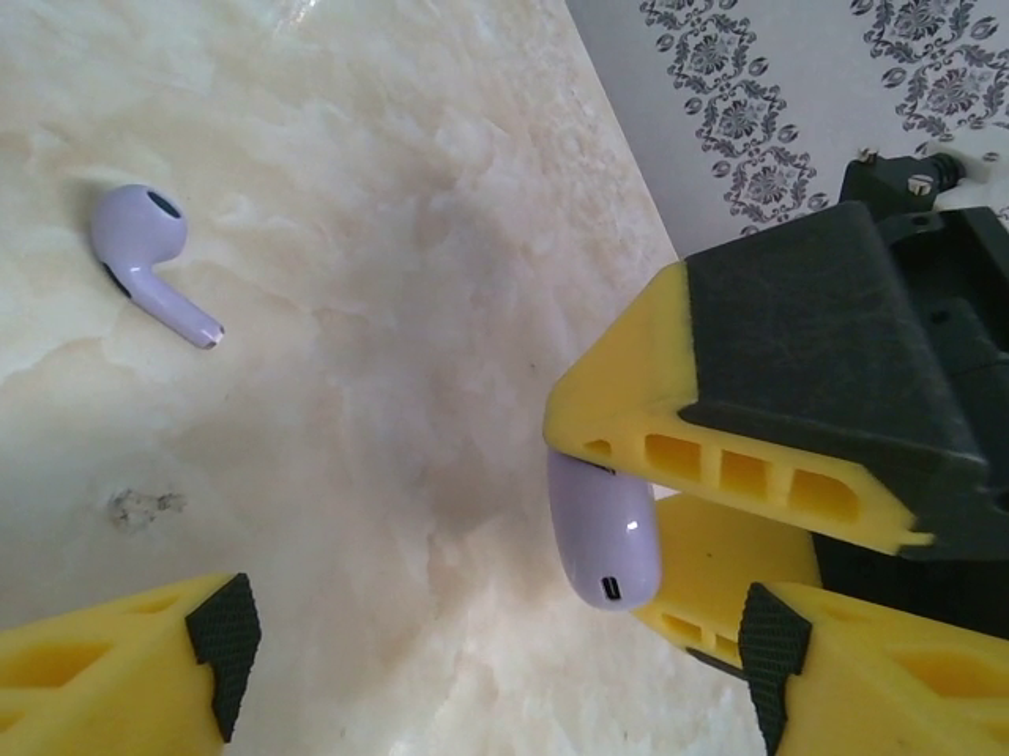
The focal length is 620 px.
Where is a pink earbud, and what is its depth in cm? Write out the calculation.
Location: (137, 227)
Endpoints: (122, 186), (172, 330)
Span in pixels = √((172 - 122)² + (330 - 186)²) = 152 px
Real span ≈ 2.7 cm
Depth = focal length · real span / span in pixels = 620 · 2.7 / 152 = 11.0 cm
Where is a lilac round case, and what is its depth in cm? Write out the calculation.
Location: (601, 507)
Endpoints: (555, 534), (657, 522)
Span in pixels = √((657 - 555)² + (534 - 522)²) = 103 px
Real span ≈ 2.0 cm
Depth = focal length · real span / span in pixels = 620 · 2.0 / 103 = 12.0 cm
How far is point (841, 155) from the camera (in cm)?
47.9
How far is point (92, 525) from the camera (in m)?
0.10
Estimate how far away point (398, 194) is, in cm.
20.2
